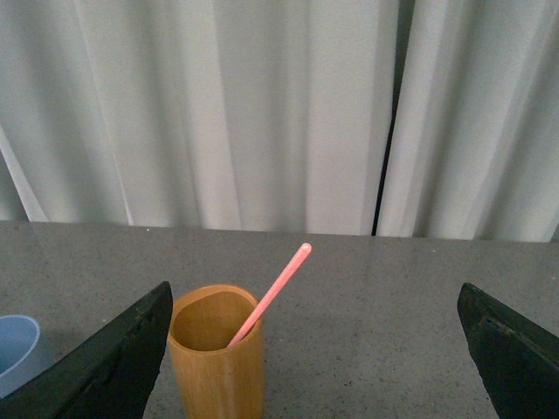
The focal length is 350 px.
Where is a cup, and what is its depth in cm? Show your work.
Location: (220, 379)
Endpoints: (170, 353), (263, 351)
Span in pixels = √((263 - 170)² + (353 - 351)²) = 93 px
Physical span ≈ 7.6 cm
Distance from the camera = focal length · physical span / span in pixels = 350 · 7.6 / 93 = 28.6 cm
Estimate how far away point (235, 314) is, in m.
0.332
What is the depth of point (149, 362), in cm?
8.7
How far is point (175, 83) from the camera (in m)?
0.549
